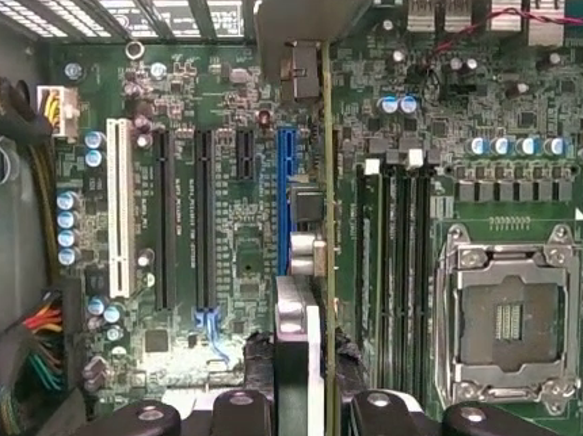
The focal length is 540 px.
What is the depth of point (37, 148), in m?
0.250
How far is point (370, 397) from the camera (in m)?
0.112
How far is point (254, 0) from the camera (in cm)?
20.2
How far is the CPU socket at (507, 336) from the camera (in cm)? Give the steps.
Actual size ≈ 8.3 cm
Edge pixels: (507, 244), (507, 401)
Size in pixels = 401 - 244 = 157 px
Distance from the camera = focal length × actual size / size in pixels = 540 × 8.3 / 157 = 28.5 cm
